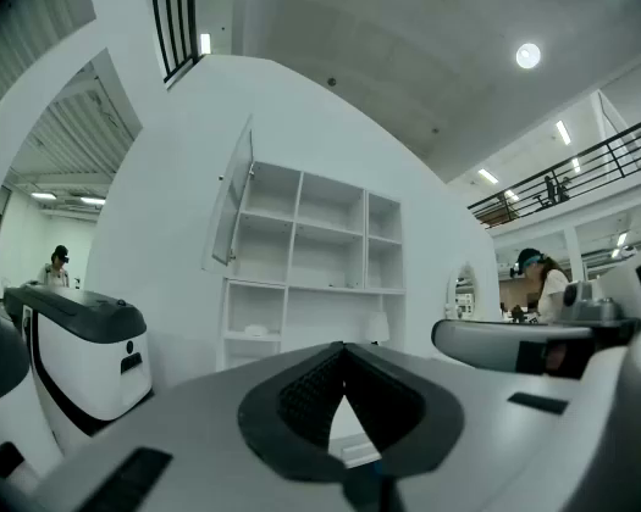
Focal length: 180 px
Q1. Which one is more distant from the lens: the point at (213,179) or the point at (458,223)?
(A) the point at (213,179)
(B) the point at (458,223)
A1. B

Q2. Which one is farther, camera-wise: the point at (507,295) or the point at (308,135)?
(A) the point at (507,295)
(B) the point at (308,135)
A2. A

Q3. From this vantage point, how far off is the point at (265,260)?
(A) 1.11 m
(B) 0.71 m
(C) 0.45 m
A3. A

